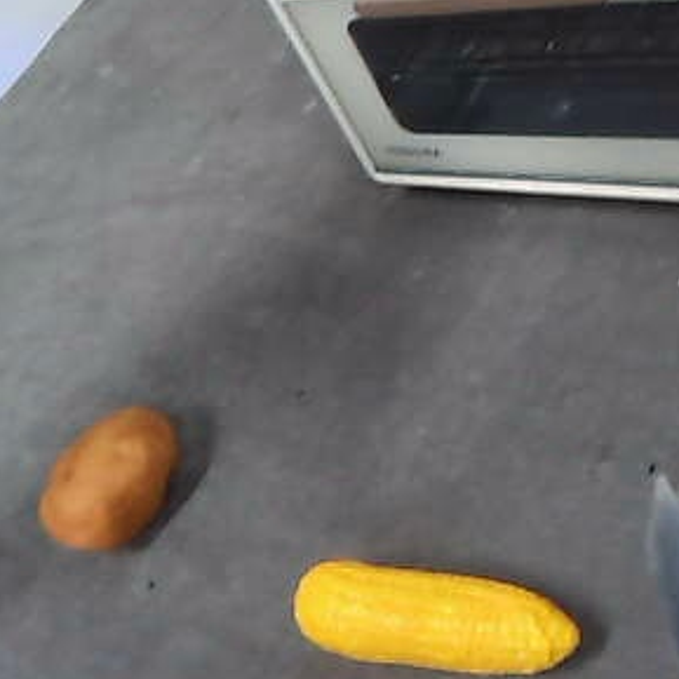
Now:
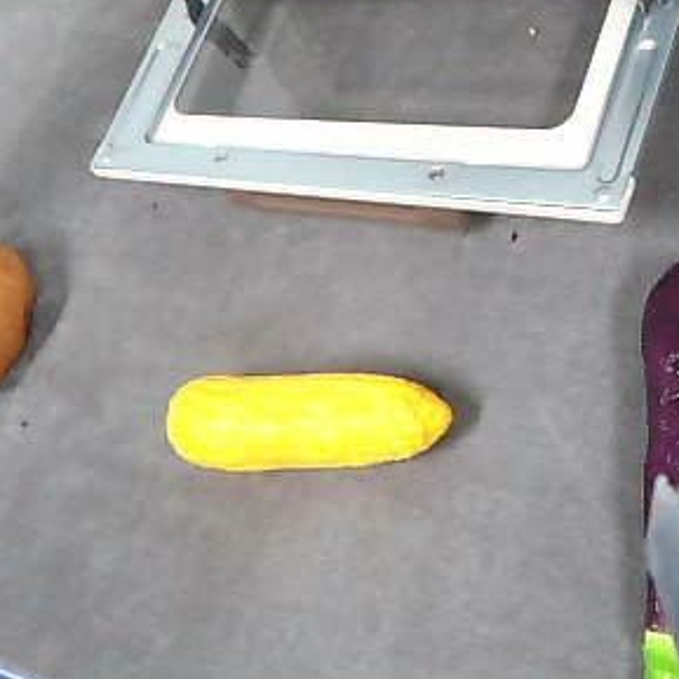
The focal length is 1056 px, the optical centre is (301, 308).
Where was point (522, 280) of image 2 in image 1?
hidden
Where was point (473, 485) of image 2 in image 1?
out of view
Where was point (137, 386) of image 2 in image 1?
[265, 563]
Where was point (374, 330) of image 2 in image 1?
[505, 540]
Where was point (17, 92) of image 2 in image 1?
[185, 276]
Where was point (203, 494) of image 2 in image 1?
out of view
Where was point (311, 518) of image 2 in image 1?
out of view
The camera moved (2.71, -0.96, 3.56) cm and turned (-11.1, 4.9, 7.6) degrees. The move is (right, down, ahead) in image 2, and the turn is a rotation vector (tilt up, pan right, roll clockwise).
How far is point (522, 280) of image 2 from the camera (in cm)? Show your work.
Match in image 1: hidden, so can't triangulate
Estimated depth ≈ 47.7 cm
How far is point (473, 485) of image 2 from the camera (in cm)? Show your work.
Match in image 1: out of view, so can't triangulate
Estimated depth ≈ 44.6 cm
